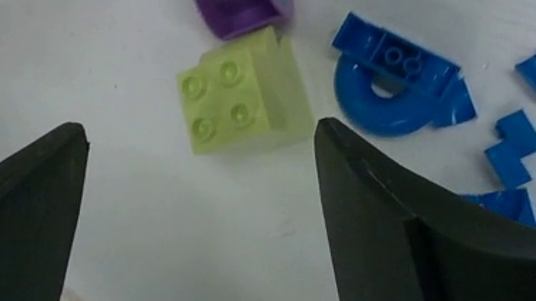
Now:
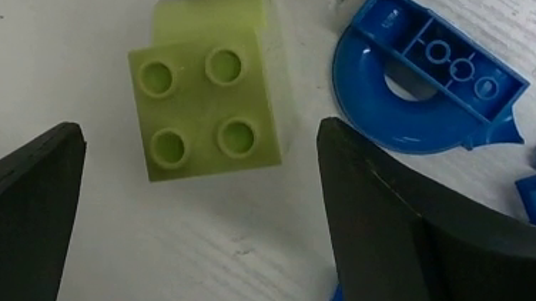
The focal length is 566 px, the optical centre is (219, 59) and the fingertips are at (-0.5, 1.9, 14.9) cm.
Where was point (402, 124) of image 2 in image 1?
[385, 116]
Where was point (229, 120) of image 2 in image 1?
[233, 104]
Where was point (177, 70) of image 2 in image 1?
[202, 79]
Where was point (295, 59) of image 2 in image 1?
[308, 82]
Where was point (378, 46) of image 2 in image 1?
[357, 61]
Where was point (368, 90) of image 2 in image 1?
[359, 95]
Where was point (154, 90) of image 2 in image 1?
[190, 94]
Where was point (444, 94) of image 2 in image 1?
[407, 87]
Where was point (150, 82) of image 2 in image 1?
[188, 89]
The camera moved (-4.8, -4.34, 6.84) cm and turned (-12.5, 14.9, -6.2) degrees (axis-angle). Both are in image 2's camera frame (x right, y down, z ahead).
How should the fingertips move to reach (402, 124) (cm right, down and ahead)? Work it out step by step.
Same point in image 1: (385, 116)
Lens distortion: small
Corrected for the turn = (385, 116) rotated by (12.5, -14.9, 6.2) degrees = (233, 1)
Parallax in x = 233 - 402 = -169 px
Pixels from centre = 233 - 219 = 14 px
Depth = (focal length × move right - pixels from centre × move ahead) / parallax = (566 × (-4.8) - 14 × 6.84) / (-169) = (-2716.8 - 95.76) / (-169) = -2812.56 / (-169) = 16.6 cm
Right of the camera = (x - centre x) × depth / focal length = (402 - 219) × 16.6 / 566 = 5.4 cm
Down from the camera = (y - centre y) × depth / focal length = (124 - 59) × 16.6 / 566 = 1.9 cm
From the fingertips = (right, down, depth) - fingertips = (5.4, 1.9, 16.6) - (-0.5, 1.9, 14.9) = (5.9, 0.0, 1.7) cm
Between the fingers? no
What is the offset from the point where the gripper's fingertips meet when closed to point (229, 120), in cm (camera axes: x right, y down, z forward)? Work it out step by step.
Same point in image 1: (233, 104)
Lens distortion: small
Corrected for the turn = (233, 104) rotated by (12.5, -14.9, 6.2) degrees = (84, -28)
Parallax in y = -28 - 120 = -148 px
Pixels from centre = -28 - 59 = -87 px
Depth = (focal length × move down - pixels from centre × move ahead) / parallax = (566 × (-4.34) - (-87) × 6.84) / (-148) = (-2456.44 - (-595.08)) / (-148) = -1861.36 / (-148) = 12.6 cm
Right of the camera = (x - centre x) × depth / focal length = (229 - 219) × 12.6 / 566 = 0.2 cm
Down from the camera = (y - centre y) × depth / focal length = (120 - 59) × 12.6 / 566 = 1.4 cm
From the fingertips = (right, down, depth) - fingertips = (0.2, 1.4, 12.6) - (-0.5, 1.9, 14.9) = (0.7, -0.5, -2.3) cm
Between the fingers? no
